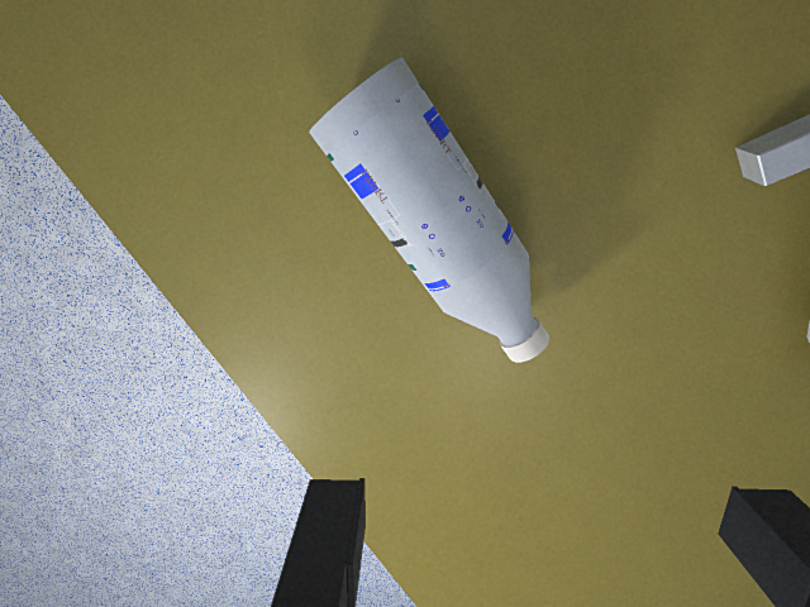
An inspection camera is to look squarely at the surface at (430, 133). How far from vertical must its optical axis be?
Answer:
55 deg
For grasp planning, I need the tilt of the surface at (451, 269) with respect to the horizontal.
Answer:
7 deg
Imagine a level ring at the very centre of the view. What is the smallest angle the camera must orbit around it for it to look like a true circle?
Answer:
29 deg
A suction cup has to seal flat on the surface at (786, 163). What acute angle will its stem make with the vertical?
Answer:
0 deg
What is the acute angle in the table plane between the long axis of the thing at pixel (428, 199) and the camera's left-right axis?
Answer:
54 deg
